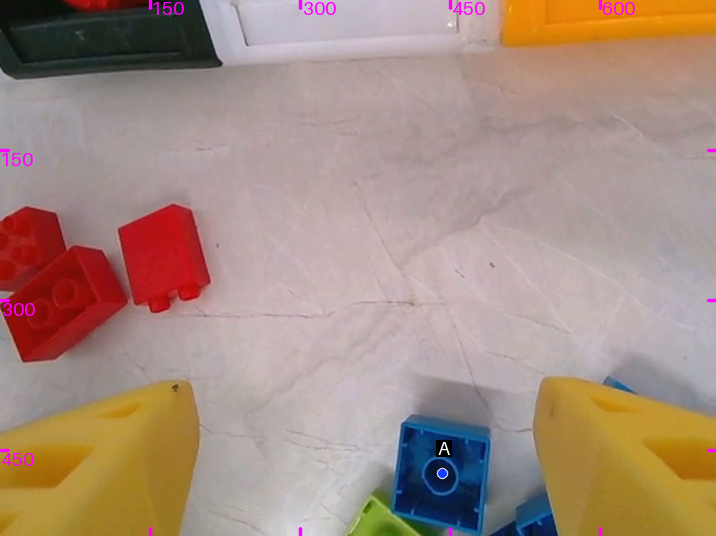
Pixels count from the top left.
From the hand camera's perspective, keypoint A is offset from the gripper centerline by 10.4cm down.
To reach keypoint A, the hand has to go right.
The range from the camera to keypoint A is 19.8cm.
